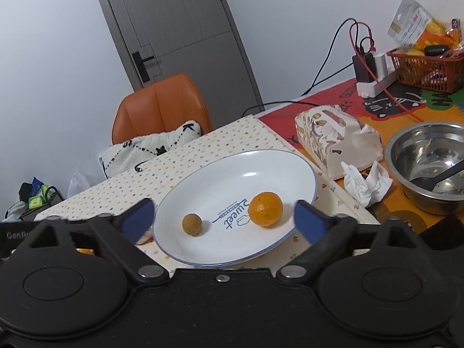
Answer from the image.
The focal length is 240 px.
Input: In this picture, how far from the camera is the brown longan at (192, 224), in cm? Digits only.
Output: 28.2
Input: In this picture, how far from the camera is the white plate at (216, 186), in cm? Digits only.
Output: 35.8
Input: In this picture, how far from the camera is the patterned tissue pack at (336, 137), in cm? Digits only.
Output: 28.1
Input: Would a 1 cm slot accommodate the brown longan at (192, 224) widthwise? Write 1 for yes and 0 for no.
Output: 0
